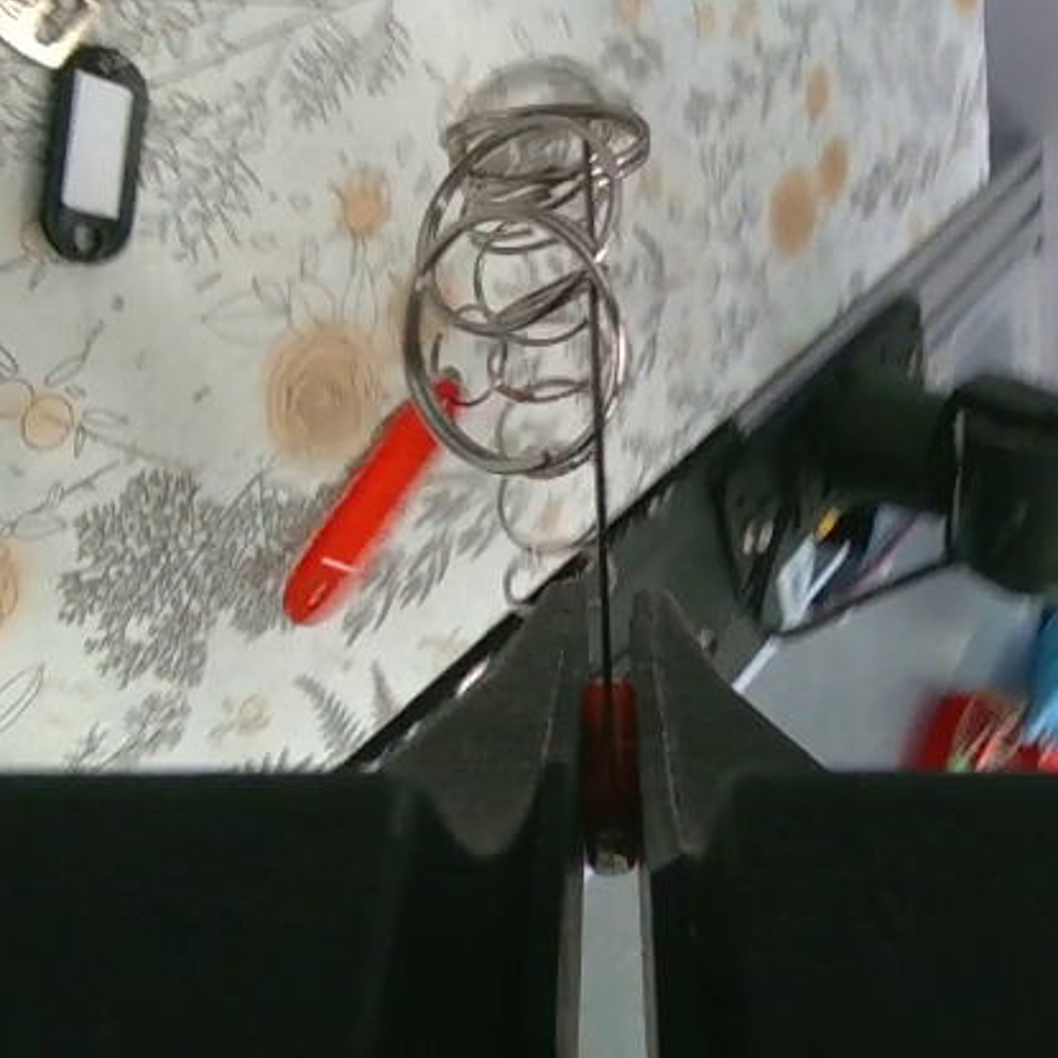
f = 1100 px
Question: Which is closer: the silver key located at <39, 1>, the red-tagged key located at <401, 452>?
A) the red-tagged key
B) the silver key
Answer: B) the silver key

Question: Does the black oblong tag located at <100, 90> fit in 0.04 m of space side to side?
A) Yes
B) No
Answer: A) Yes

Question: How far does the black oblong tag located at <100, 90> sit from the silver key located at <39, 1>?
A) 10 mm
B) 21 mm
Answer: B) 21 mm

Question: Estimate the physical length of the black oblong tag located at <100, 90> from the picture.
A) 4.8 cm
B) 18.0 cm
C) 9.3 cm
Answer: A) 4.8 cm

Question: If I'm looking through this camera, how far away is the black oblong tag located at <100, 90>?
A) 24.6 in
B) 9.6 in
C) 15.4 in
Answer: B) 9.6 in

